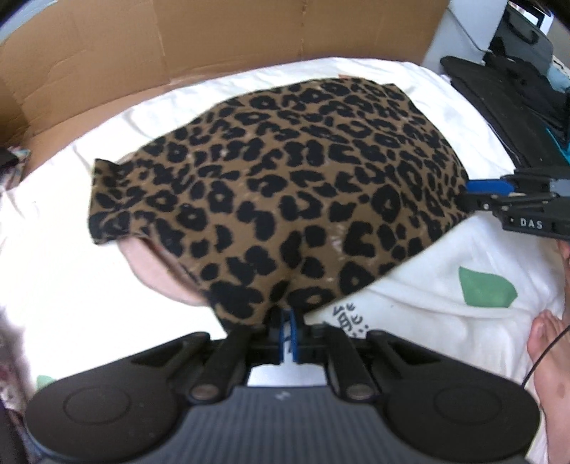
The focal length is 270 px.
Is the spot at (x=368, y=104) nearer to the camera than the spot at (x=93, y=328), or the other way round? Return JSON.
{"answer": "spot at (x=93, y=328)"}
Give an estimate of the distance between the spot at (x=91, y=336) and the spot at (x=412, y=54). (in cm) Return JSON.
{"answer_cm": 57.7}
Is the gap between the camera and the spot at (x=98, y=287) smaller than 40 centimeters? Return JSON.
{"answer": true}
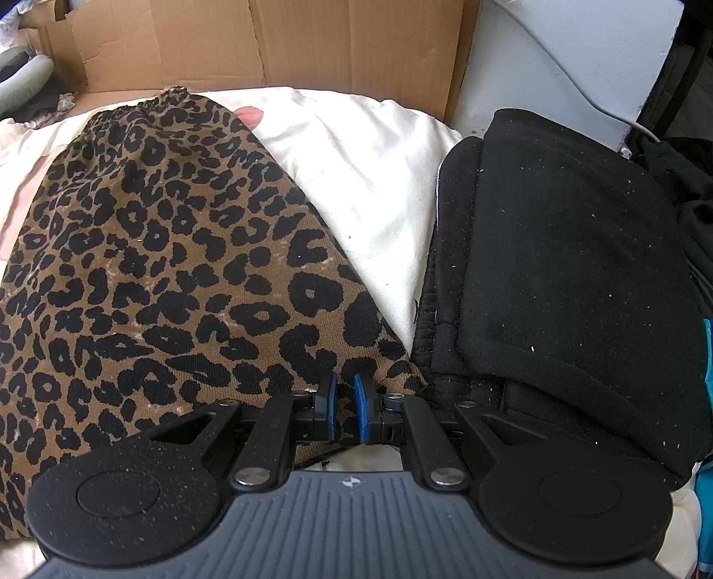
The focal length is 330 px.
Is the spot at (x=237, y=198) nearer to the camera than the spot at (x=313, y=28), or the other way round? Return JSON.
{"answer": "spot at (x=237, y=198)"}
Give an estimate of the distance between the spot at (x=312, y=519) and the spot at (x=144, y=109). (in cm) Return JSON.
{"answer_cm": 38.1}
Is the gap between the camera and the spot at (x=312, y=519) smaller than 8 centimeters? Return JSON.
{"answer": true}
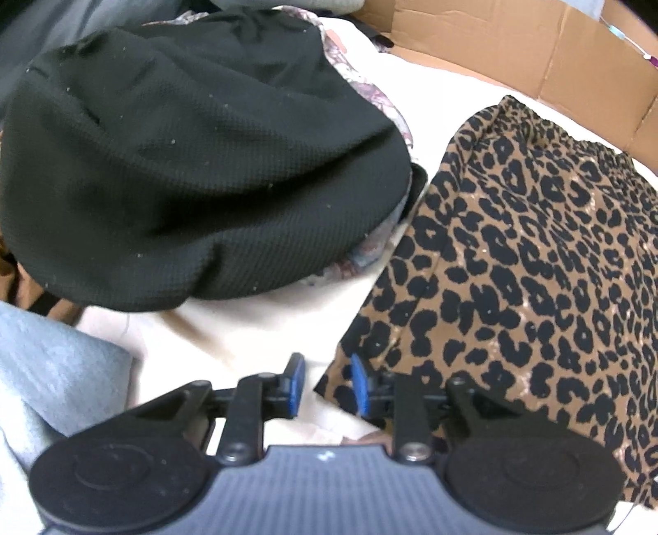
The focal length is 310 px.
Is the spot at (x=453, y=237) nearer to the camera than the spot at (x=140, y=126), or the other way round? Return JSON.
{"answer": "spot at (x=140, y=126)"}
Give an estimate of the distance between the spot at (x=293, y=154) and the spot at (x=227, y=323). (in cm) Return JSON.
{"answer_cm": 9.7}
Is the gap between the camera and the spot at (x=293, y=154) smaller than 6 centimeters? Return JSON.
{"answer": false}
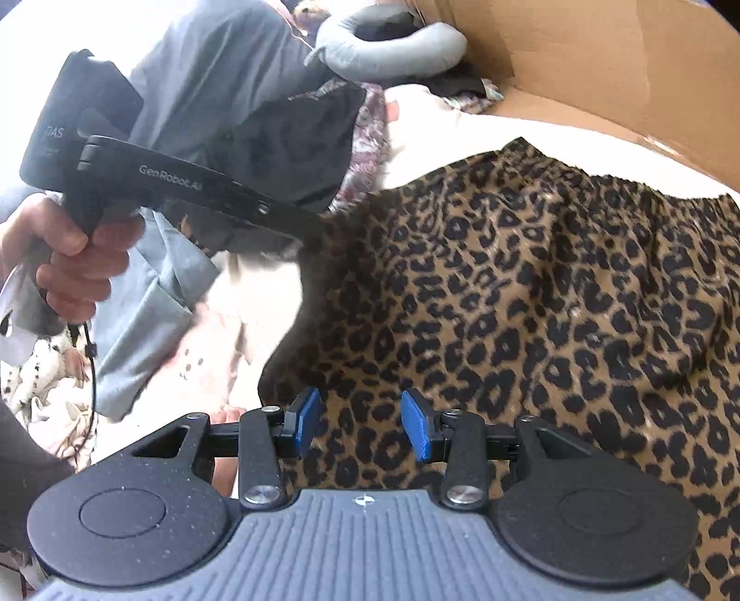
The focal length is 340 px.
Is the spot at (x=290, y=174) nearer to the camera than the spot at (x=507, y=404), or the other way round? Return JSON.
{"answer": "spot at (x=507, y=404)"}
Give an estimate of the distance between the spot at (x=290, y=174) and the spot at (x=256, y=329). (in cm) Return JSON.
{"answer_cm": 23.2}
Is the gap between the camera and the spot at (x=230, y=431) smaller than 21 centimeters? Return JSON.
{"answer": true}
